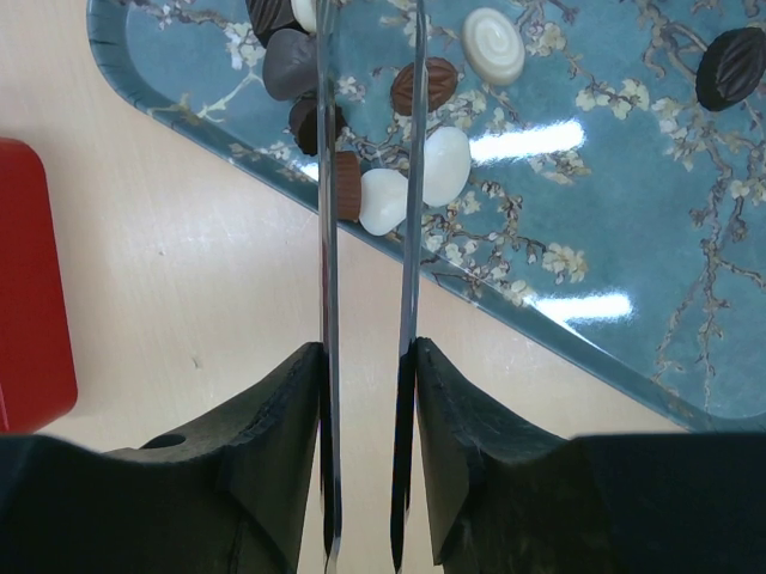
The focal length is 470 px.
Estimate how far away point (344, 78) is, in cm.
25.0
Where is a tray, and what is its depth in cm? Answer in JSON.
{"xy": [605, 227], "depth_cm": 25.1}
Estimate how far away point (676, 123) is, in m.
0.24
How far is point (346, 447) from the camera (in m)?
0.30
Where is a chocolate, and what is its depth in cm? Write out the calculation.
Location: (733, 65)
Opposite edges: (730, 31), (730, 105)
Size in the image = 105 - 31 = 74 px
Actual size ≈ 3.3 cm
Depth = focal length × actual size / size in the image = 470 × 3.3 / 74 = 21.0 cm
